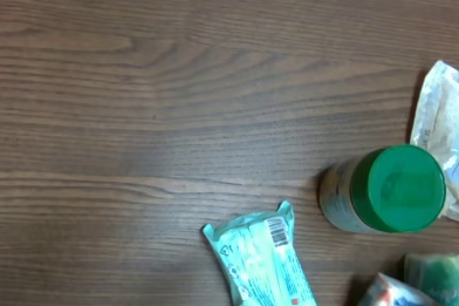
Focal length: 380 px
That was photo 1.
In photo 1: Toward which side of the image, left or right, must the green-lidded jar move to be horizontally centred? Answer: Left
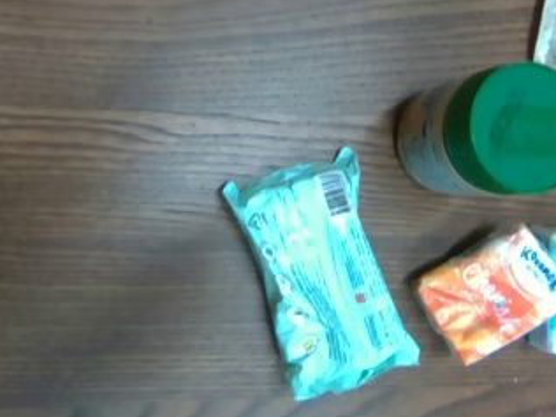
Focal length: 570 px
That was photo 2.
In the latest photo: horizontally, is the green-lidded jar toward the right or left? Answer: Right
